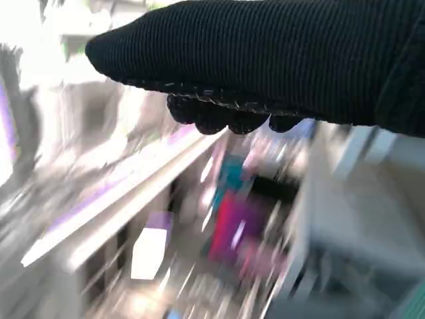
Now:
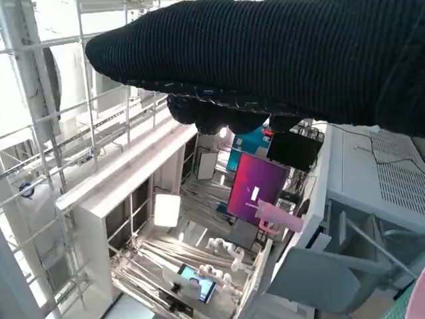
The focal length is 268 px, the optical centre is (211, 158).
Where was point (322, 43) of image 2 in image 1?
on the gripper
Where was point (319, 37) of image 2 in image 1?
on the gripper
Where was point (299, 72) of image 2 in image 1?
on the gripper
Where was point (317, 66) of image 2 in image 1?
on the gripper
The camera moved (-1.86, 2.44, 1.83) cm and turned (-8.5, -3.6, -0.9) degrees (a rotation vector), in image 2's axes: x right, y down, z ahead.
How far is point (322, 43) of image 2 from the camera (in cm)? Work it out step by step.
Same point in image 1: it moves with the camera, so can't triangulate
Depth ≈ 6.1 cm
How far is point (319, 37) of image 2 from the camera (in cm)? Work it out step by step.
Same point in image 1: it moves with the camera, so can't triangulate
Depth ≈ 6.1 cm
